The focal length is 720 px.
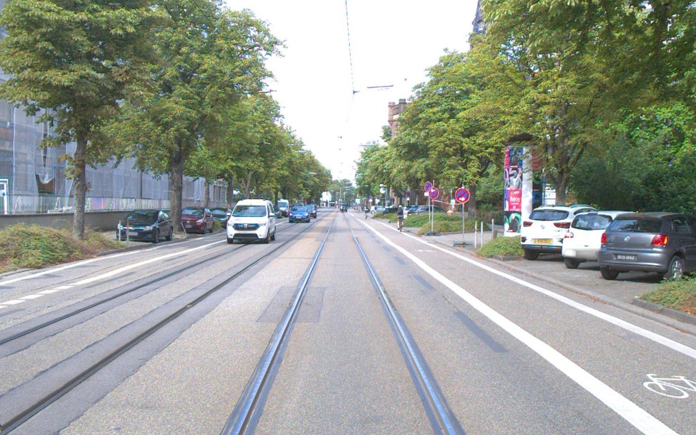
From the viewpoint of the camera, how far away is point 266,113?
6570 centimetres

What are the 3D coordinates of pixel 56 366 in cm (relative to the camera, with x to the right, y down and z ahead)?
(-278, 135, 689)

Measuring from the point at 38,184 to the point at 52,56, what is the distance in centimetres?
3145

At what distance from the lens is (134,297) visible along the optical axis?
1202 cm

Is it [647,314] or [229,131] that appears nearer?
[647,314]

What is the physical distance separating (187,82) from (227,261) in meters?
19.2

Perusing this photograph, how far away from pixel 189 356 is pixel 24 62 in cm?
1833

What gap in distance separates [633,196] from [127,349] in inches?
1014

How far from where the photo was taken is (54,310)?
10.5 m

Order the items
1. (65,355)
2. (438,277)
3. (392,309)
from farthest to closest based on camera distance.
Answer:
1. (438,277)
2. (392,309)
3. (65,355)

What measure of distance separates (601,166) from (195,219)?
22.1 metres

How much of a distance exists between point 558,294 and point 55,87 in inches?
648

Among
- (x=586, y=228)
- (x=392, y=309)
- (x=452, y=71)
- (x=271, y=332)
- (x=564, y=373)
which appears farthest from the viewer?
(x=452, y=71)

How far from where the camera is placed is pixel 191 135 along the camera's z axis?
37.2m

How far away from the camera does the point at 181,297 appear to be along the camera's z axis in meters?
11.9

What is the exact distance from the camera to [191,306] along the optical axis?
11030mm

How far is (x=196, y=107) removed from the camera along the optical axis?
34656mm

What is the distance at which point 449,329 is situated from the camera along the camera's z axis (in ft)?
29.7

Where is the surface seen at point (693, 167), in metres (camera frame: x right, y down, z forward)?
(13.36, -1.84, 27.87)

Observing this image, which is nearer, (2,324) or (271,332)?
(271,332)

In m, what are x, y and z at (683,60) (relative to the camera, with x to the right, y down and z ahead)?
(8.12, -3.62, 17.42)

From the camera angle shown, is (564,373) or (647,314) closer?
(564,373)

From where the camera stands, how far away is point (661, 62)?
17602 mm
